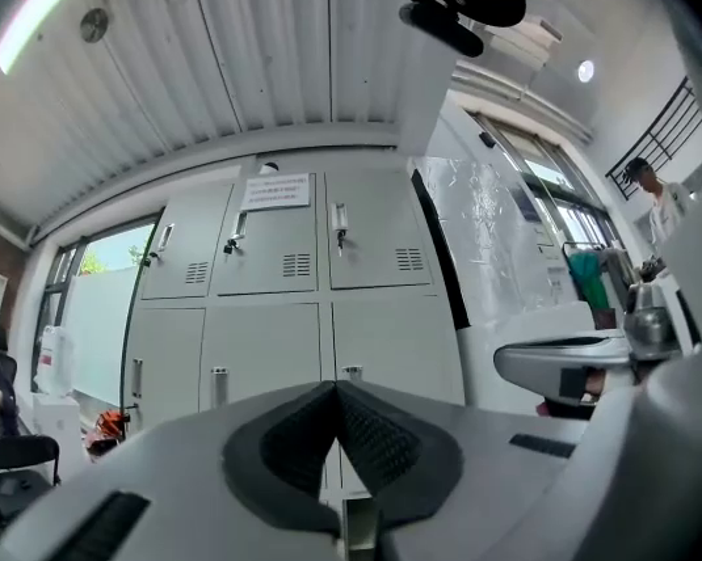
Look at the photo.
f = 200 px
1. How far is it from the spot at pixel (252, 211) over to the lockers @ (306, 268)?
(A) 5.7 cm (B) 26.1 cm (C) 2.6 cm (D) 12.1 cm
B
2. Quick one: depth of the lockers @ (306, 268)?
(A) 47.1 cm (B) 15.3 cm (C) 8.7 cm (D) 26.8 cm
A
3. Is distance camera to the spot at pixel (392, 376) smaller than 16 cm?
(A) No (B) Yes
A
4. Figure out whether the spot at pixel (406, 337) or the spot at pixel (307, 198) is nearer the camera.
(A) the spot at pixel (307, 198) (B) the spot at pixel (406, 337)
B
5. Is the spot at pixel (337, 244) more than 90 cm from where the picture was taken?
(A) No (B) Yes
A
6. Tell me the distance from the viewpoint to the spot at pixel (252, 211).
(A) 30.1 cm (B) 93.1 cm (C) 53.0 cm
C
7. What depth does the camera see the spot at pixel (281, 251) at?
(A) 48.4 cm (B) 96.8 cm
A
